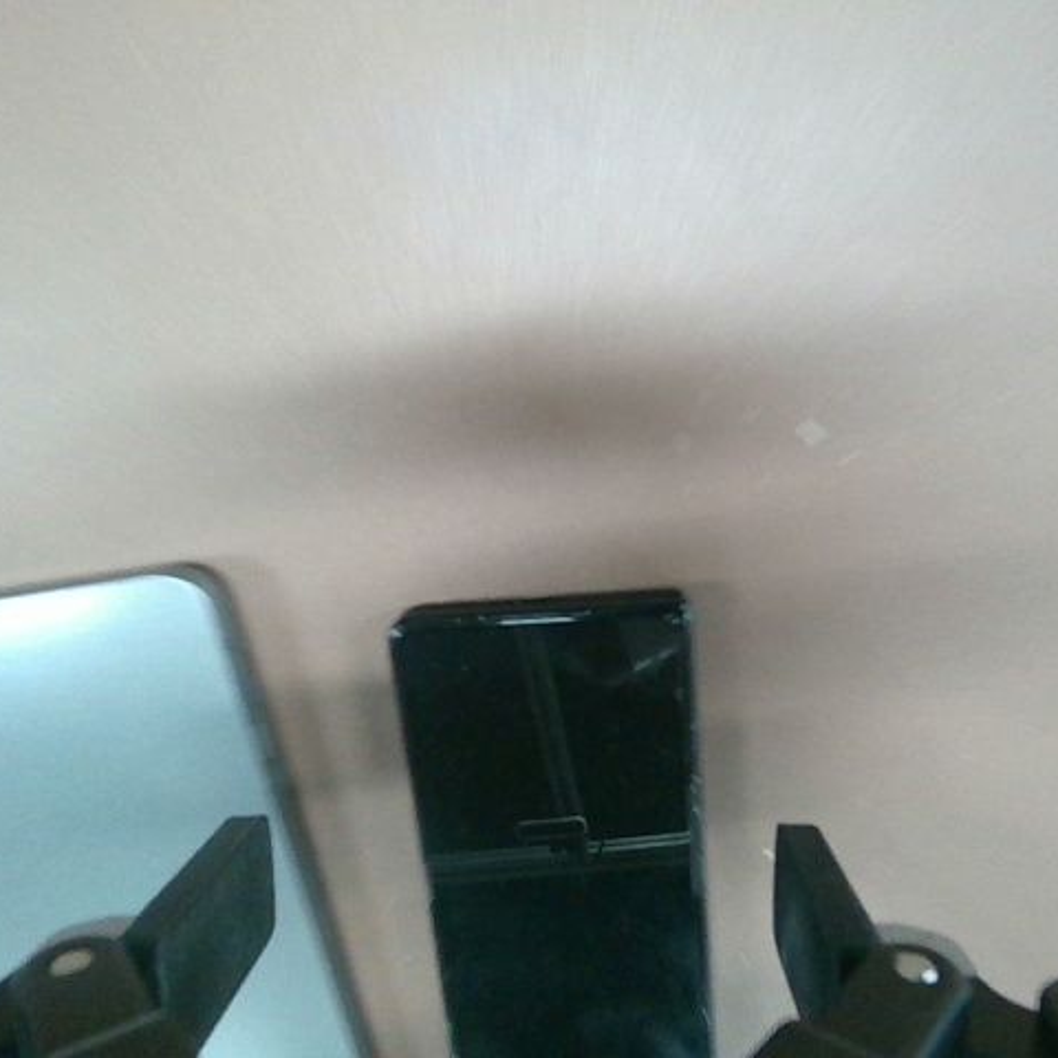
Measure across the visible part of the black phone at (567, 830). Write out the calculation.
True size ≈ 6.7 cm
Edge pixels: (421, 840), (700, 822)
Size in pixels = √((700 - 421)² + (840 - 822)²) = 280 px
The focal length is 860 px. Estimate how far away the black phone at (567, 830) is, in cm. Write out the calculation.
Distance = focal length · true size / size in pixels = 860 · 6.7 / 280 = 20.6 cm
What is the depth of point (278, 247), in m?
0.185
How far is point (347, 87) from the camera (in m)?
0.176
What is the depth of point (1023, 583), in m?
0.198
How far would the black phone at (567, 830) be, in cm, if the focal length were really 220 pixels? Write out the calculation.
Distance = focal length · true size / size in pixels = 220 · 6.7 / 280 = 5.3 cm
